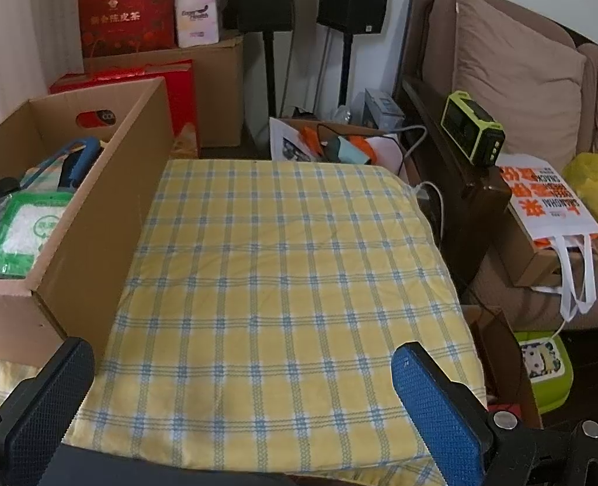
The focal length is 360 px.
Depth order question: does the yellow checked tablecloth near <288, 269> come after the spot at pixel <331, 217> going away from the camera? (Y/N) N
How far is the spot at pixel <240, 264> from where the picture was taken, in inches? Close to 13.9 inches.
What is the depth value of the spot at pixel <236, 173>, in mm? That's 474 millimetres.
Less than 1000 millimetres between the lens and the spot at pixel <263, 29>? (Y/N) Y
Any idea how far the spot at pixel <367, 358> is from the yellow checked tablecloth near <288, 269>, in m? approx 0.120 metres
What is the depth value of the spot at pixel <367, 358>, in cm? Roughly 28.9 centimetres from the viewpoint.
